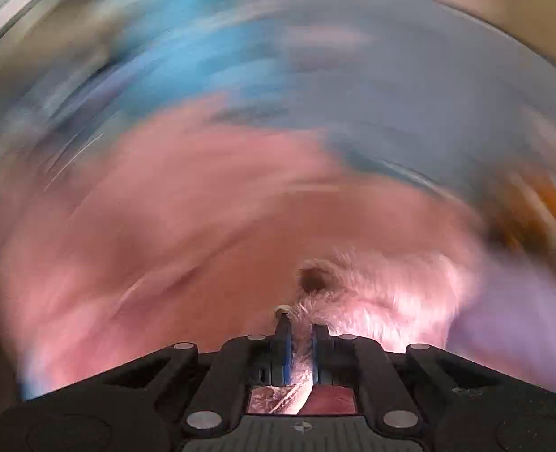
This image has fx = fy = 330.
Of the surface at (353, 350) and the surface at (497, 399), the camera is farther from the surface at (353, 350).
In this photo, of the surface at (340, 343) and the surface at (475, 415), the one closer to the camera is the surface at (475, 415).
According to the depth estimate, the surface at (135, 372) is 2.9 inches from the camera.
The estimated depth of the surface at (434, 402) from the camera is 2.4 inches.
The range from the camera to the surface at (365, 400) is 2.5 inches.
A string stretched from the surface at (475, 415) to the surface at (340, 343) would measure 2.0 inches.
